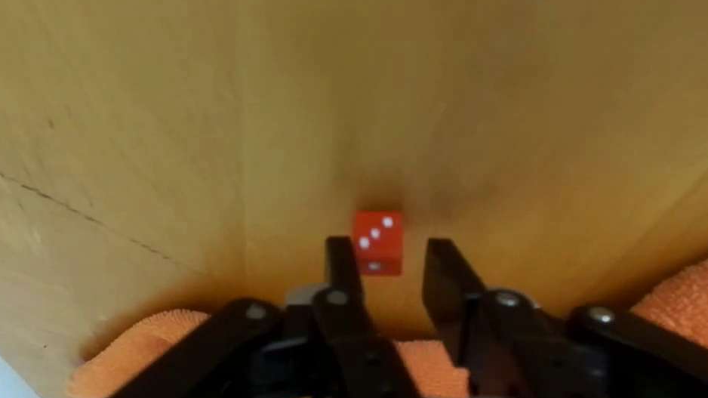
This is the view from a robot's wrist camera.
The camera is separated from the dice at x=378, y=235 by 17 cm.
